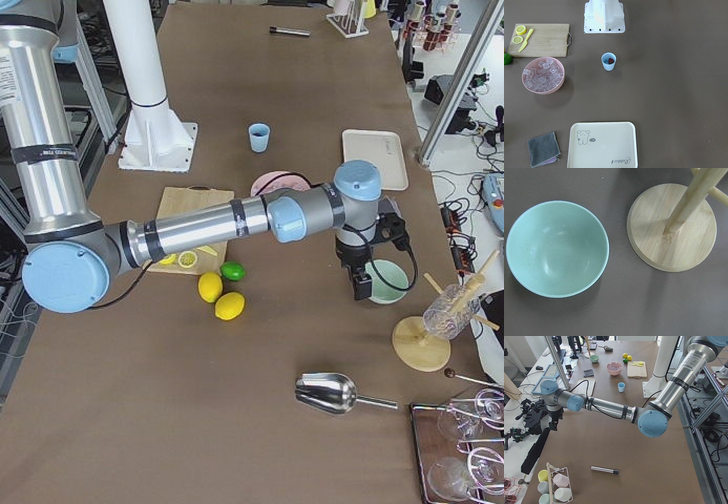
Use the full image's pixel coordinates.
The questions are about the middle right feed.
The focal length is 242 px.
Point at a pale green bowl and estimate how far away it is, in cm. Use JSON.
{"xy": [557, 249], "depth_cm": 37.0}
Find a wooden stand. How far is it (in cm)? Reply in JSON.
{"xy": [671, 227], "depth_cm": 37.8}
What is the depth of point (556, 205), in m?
0.336
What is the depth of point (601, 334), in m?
0.372
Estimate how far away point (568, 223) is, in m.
0.356
